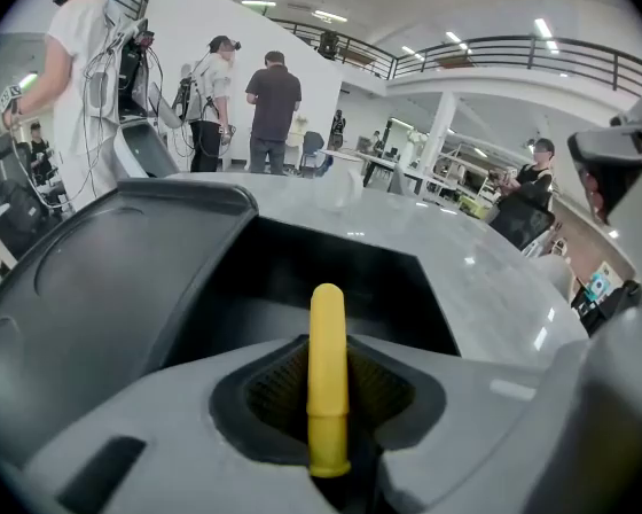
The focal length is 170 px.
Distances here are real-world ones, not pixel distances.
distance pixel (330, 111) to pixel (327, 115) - 0.5 feet
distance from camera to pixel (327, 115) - 13.9 feet
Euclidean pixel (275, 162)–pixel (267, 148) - 0.7 feet
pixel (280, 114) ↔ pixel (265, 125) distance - 0.7 feet
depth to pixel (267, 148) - 6.4 feet
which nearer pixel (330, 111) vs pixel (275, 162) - pixel (275, 162)
